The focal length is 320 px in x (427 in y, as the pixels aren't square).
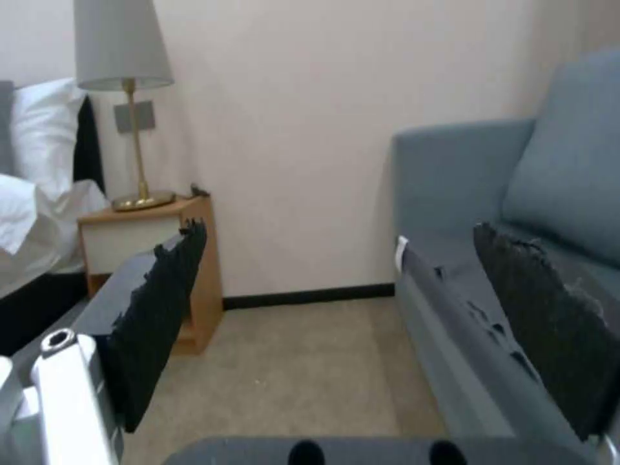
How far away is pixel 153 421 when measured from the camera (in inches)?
36.93

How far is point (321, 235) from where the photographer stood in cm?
145.1

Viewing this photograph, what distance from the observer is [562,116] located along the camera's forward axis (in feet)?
3.226

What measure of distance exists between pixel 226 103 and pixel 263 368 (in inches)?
33.70

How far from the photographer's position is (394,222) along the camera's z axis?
4.409ft

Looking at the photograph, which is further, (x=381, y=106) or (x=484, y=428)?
(x=381, y=106)

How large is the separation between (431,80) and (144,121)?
1263 mm

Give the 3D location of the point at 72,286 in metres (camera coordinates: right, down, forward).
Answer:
(-0.879, 0.149, 1.155)

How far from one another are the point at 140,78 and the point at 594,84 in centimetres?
143.2

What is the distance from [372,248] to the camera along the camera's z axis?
1.452 m

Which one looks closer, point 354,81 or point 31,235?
point 31,235

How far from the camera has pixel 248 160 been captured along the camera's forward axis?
1.413 m

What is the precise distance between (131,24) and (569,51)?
1685mm

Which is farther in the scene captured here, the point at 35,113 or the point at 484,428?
the point at 35,113

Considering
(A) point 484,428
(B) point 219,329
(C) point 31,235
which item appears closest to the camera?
(A) point 484,428

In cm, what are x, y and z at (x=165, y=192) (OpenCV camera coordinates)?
(-61.0, -12.7, 131.7)

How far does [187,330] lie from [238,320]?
0.252 metres

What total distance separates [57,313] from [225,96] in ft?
2.880

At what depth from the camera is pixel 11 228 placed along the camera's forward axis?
847 mm

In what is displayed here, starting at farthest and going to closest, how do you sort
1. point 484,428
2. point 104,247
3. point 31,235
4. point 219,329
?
point 219,329 → point 104,247 → point 31,235 → point 484,428

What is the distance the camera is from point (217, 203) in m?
1.449

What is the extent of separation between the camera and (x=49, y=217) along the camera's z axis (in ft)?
3.132

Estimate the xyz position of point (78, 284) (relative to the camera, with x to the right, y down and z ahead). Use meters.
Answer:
(-0.876, 0.146, 1.180)
